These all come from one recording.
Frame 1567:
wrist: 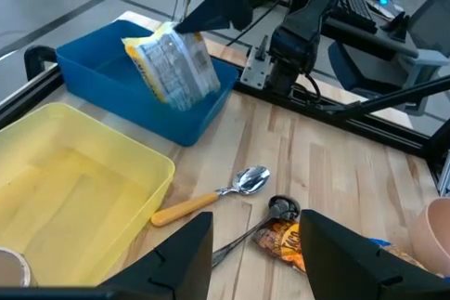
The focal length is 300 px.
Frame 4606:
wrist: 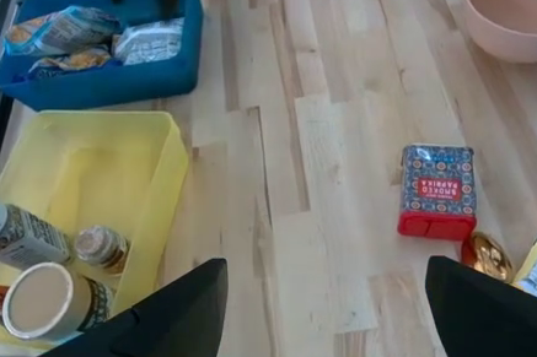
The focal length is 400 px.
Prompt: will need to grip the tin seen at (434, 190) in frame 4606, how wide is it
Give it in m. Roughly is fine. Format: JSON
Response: {"answer_m": 0.06}

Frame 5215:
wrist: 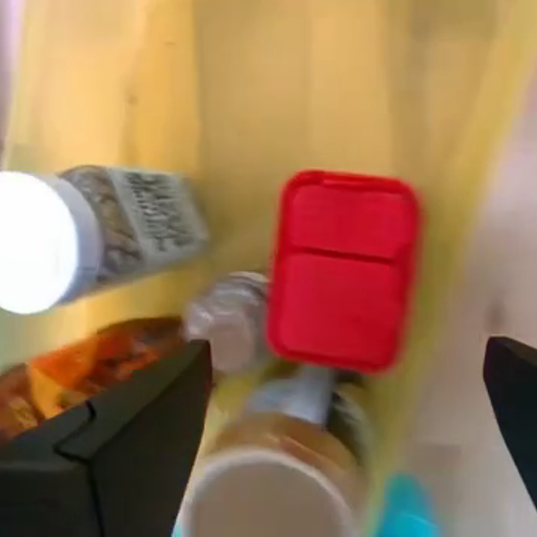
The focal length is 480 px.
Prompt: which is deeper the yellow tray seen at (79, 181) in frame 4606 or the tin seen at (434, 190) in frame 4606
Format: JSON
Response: {"answer": "yellow tray"}

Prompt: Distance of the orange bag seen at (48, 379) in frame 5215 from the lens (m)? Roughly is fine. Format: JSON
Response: {"answer_m": 0.19}

